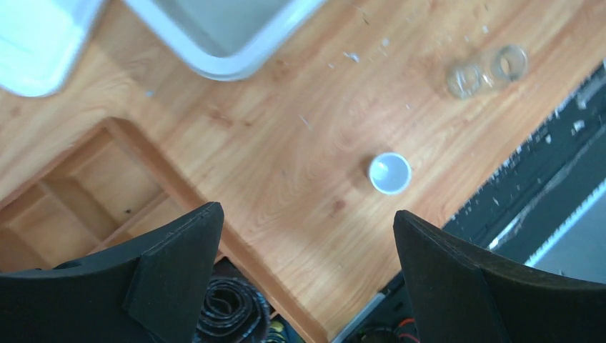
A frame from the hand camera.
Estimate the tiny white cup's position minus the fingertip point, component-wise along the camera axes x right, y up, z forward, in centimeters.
(9.2, 2.2, 19.5)
